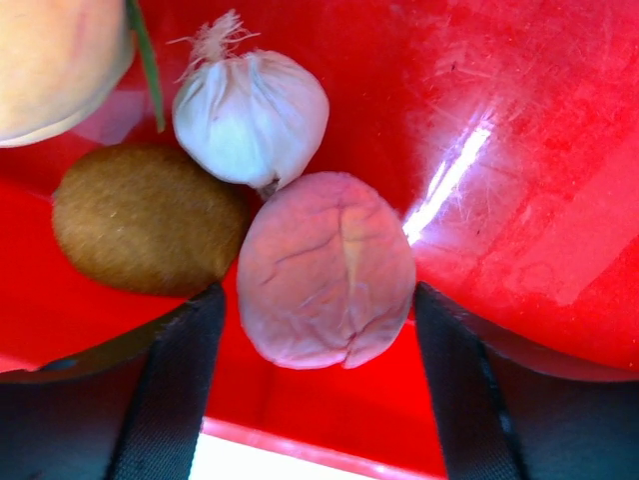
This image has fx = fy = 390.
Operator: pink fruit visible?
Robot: yes
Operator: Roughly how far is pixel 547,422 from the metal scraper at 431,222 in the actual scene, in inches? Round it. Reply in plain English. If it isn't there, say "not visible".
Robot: not visible
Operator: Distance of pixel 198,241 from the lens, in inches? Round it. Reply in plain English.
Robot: The camera's distance to pixel 198,241 comes out to 5 inches.
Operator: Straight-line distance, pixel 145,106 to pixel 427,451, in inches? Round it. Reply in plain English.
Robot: The actual distance between pixel 145,106 and pixel 427,451 is close to 7 inches.
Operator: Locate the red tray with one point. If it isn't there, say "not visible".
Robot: 519,180
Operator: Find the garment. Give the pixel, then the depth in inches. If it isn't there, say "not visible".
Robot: not visible
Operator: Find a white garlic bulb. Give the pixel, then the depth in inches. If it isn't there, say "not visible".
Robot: 251,114, 4 inches
